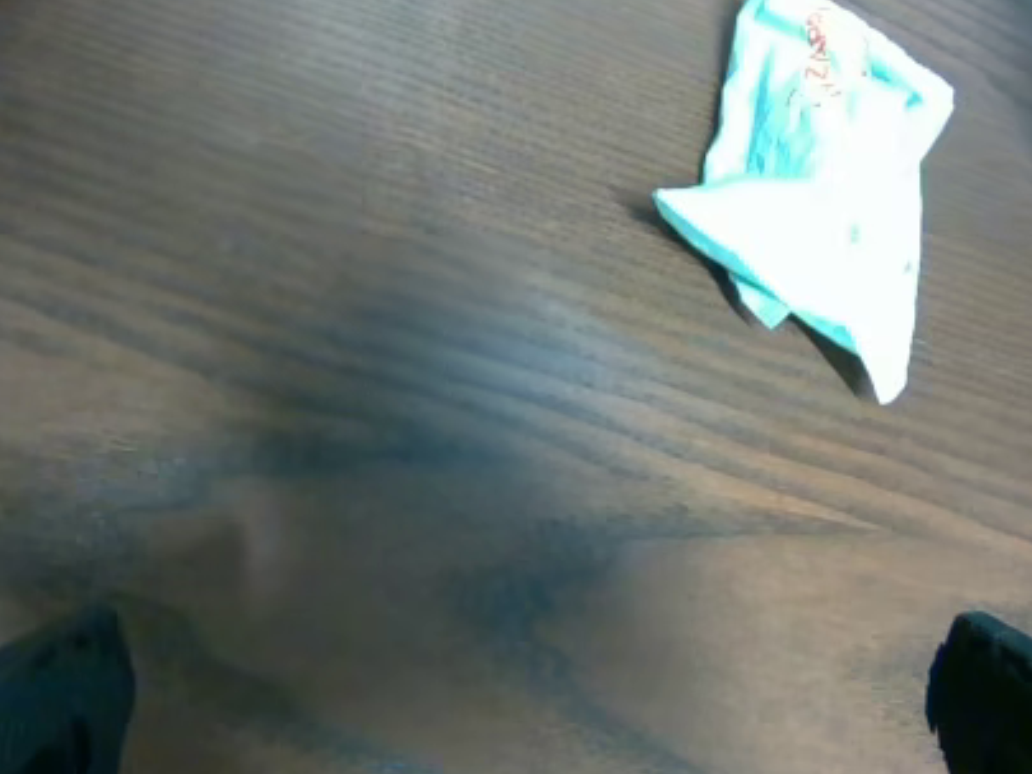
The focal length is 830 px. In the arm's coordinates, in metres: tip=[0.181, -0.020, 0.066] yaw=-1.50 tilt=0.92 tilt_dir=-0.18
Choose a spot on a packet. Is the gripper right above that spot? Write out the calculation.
Packet: at (816, 176)
Going straight down, the gripper lands at: (392, 694)
Error right in the picture ≈ 0.097 m
Error up in the picture ≈ 0.129 m
Picture right, in the arm's axes = (cos(yaw), sin(yaw)) = (cos(-1.50), sin(-1.50)) = (0.071, -0.997)
Picture up, in the arm's axes = (-sin(yaw), cos(yaw)) = (0.997, 0.071)
Move = error right × picture right + error up × picture up = 0.097 × (0.071, -0.997) + 0.129 × (0.997, 0.071) = (0.136, -0.088) m
Goal = tip + move = (0.181, -0.020) + (0.136, -0.088) = (0.317, -0.108) m
Distance to move = √(0.136² + (-0.088)²) = 0.162 m
Lined up (within 0.02 m)? 0.162 ≥ 0.02, so no
